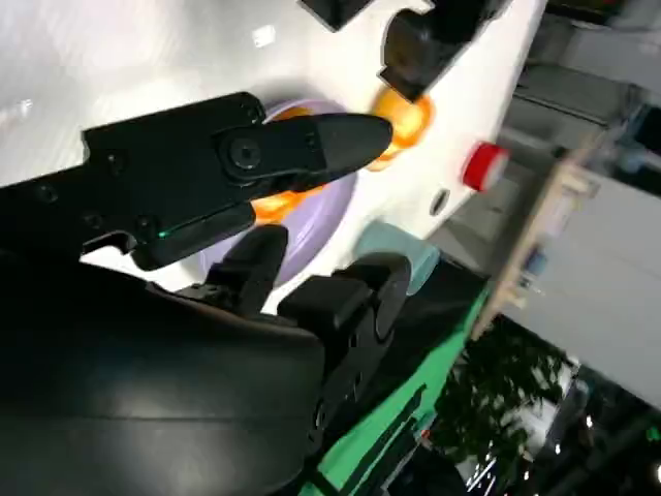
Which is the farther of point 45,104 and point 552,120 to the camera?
point 552,120

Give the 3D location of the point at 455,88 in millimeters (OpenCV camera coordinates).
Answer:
(177, -233, 572)

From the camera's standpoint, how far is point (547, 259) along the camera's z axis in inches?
81.28

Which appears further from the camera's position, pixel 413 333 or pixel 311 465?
pixel 413 333

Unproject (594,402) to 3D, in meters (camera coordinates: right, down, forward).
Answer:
(2.367, 1.354, 3.597)

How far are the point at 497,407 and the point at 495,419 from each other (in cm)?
10.5

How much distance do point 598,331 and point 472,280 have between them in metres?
1.40

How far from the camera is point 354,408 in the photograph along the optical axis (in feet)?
2.82

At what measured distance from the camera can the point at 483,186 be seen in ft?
2.59

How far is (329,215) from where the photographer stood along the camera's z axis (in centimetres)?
44.8

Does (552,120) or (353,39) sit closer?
(353,39)

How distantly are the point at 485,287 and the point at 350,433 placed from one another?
568 millimetres

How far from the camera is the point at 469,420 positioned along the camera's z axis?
3.54m

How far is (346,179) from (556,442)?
15.144ft

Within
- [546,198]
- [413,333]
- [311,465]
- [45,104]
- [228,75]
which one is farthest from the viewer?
[546,198]

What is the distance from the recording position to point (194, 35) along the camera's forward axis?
238mm

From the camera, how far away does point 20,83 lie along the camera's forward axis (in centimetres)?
18.7

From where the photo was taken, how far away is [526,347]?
338.7 centimetres

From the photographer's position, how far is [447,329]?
1020 mm

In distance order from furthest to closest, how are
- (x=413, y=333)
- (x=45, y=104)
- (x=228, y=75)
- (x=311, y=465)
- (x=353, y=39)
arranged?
(x=413, y=333) > (x=311, y=465) > (x=353, y=39) > (x=228, y=75) > (x=45, y=104)

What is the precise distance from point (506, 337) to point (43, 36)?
3732mm

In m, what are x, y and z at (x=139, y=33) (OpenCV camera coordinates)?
(-0.102, -0.117, 0.213)

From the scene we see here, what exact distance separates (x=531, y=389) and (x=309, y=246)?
3.67 m
